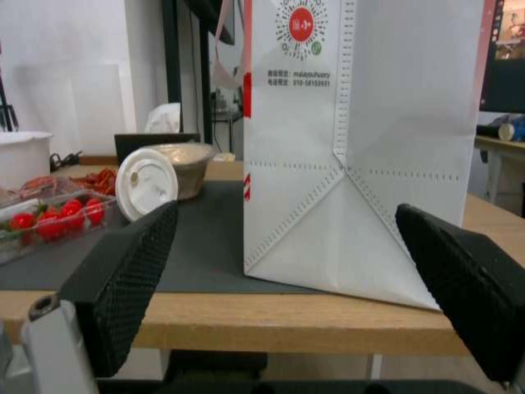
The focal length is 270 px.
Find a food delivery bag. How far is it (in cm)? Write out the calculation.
Location: (350, 164)
Edges: (244, 142), (471, 155)
Apparent size = √((471 - 244)² + (155 - 142)²) = 227 px
Real size ≈ 18.4 cm
Distance from the camera = focal length × real size / apparent size = 270 × 18.4 / 227 = 21.9 cm
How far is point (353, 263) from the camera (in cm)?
23.8
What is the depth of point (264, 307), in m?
0.233
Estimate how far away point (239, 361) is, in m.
1.110
